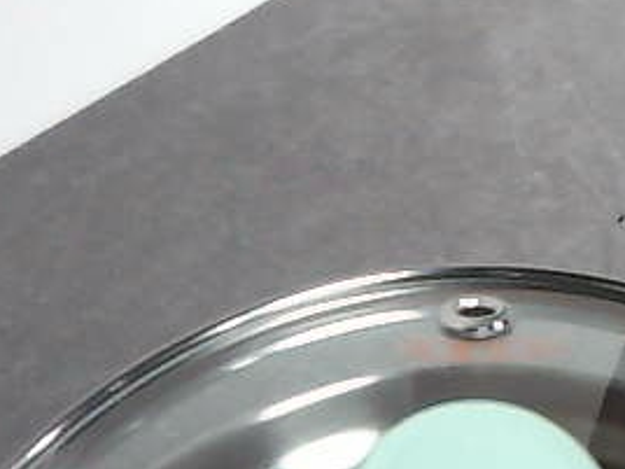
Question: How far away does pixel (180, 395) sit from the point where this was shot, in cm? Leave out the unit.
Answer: 18.6

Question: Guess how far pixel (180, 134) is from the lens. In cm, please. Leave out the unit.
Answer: 56.0

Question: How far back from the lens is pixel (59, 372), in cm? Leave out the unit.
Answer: 43.3

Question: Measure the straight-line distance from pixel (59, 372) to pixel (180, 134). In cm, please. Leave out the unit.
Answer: 16.8

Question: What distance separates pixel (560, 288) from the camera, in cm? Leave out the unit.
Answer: 19.0

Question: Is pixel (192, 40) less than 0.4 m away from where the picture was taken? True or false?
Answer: false

